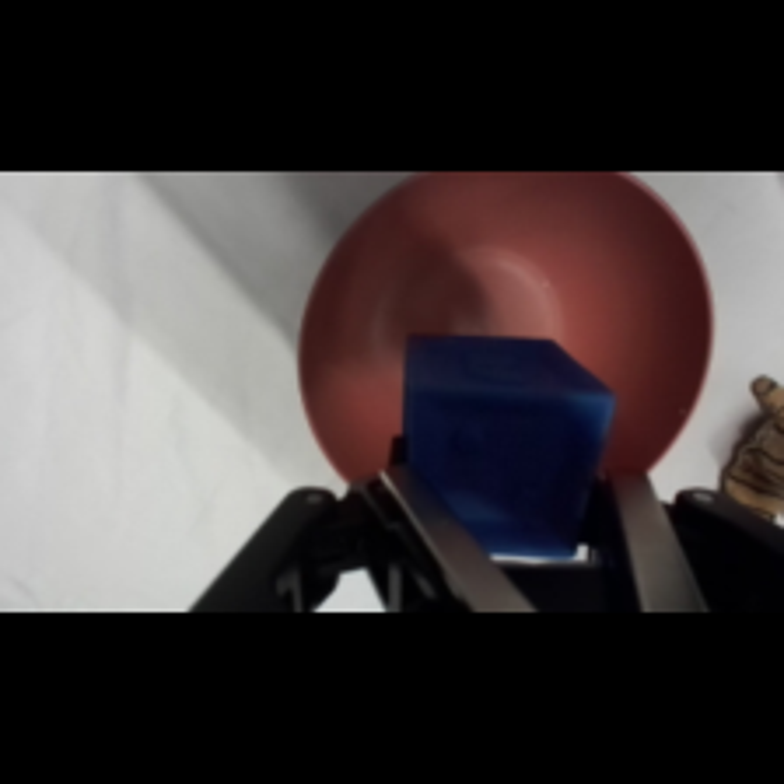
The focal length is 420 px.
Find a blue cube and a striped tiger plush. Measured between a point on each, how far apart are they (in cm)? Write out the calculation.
Blue cube: pixel (509, 435), depth ≈ 11.4 cm
Striped tiger plush: pixel (754, 477), depth ≈ 25.5 cm
Gap across the image ≈ 19.0 cm
Depth gap = 25.5 − 11.4 = 14.1 cm
Total distance = √(gap across the image² + depth gap²) = √(19.0² + 14.1²) = 23.7 cm
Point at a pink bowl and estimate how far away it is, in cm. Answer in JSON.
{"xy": [596, 264], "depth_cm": 20.3}
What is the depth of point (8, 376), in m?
0.25
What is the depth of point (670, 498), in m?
0.28
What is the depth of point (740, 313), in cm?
22.9
